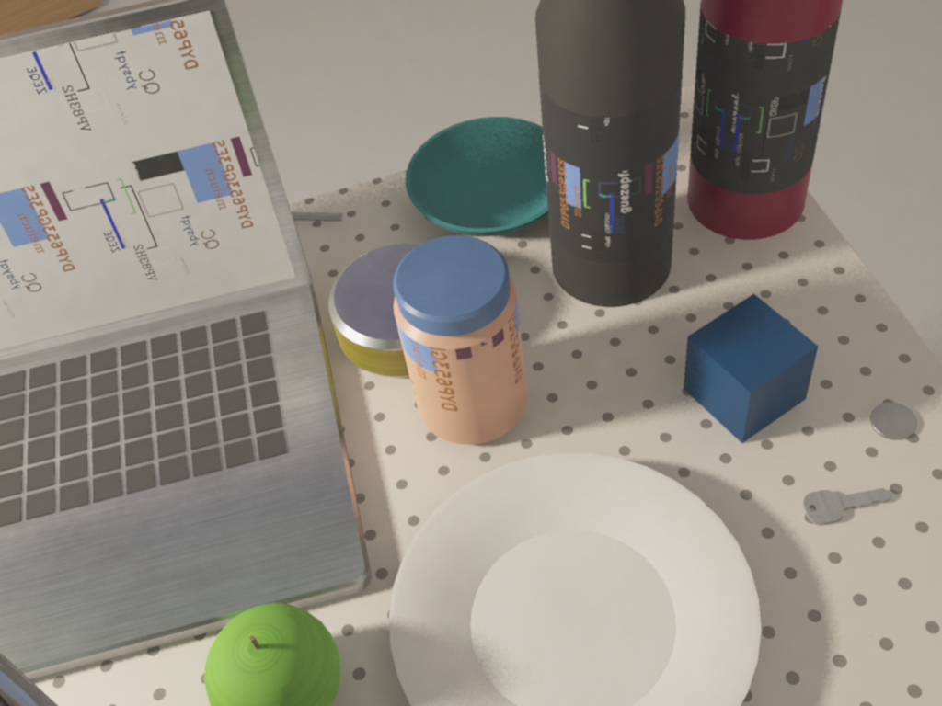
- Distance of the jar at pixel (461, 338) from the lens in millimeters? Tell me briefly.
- 550 mm, roughly.
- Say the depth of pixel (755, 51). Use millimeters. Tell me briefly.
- Roughly 590 mm.
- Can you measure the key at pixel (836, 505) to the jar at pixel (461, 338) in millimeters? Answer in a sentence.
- That's roughly 217 mm.
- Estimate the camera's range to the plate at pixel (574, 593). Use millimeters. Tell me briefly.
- 559 mm or so.
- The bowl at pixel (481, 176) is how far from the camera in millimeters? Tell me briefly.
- About 757 mm.
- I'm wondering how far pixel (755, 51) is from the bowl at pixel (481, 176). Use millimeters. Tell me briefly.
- Somewhere around 226 mm.
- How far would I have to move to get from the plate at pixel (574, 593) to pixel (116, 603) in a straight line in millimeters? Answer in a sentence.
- I'd say 239 mm.
